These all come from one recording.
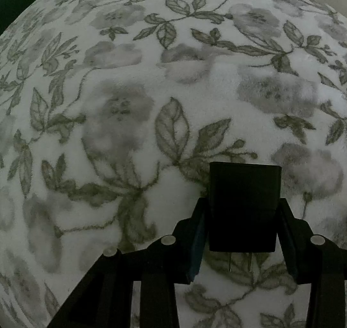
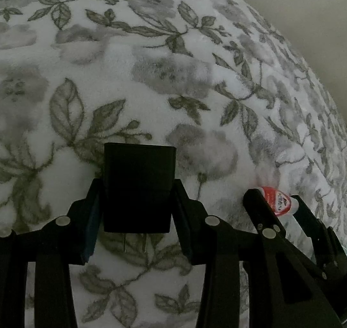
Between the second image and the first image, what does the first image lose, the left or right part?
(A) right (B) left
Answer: (A)
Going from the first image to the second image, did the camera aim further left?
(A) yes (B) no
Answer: (B)
